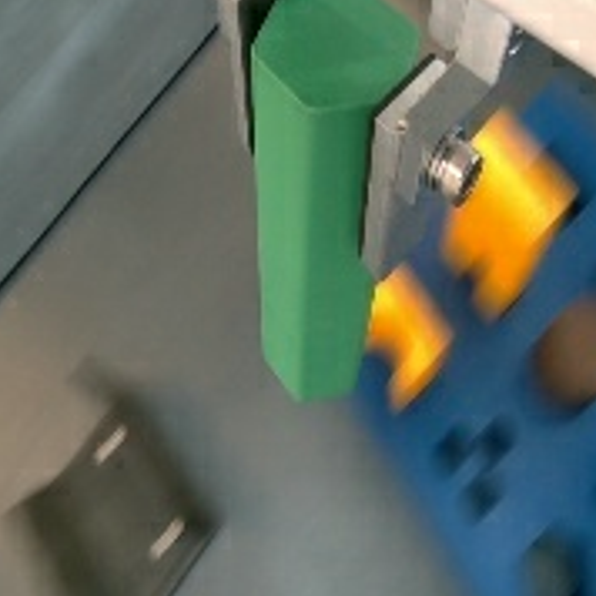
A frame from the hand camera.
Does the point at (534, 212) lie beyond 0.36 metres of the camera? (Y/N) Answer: N.
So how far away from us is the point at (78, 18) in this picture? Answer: It's about 0.470 metres away.
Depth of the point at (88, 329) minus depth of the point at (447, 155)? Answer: 0.361 metres behind.
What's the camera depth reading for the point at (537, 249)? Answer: Looks like 0.283 metres.
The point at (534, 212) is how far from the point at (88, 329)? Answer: 0.371 metres or so.
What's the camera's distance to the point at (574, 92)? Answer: Roughly 0.429 metres from the viewpoint.
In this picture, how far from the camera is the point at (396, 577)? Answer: Looks like 0.374 metres.
